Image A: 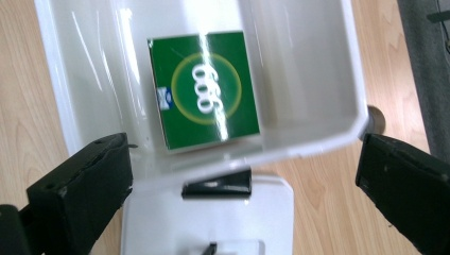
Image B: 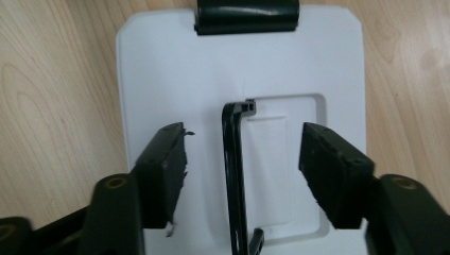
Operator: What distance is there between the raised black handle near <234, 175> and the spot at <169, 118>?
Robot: approximately 6.0 centimeters
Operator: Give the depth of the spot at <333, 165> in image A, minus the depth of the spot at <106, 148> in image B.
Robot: 11.0 centimeters
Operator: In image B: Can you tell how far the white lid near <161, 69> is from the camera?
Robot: approximately 15.0 centimeters
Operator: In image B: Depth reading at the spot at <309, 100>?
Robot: approximately 16.8 centimeters
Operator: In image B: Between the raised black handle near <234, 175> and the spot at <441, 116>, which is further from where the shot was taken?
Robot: the spot at <441, 116>
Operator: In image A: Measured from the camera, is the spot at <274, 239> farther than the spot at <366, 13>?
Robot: no
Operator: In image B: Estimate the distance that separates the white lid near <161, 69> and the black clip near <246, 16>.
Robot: approximately 6.5 centimeters
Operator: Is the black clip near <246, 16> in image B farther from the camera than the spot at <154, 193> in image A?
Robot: no
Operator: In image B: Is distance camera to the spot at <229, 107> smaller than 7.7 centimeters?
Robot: no
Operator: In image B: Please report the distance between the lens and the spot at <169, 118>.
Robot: approximately 15.4 centimeters
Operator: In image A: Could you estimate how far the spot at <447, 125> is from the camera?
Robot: approximately 110.2 centimeters
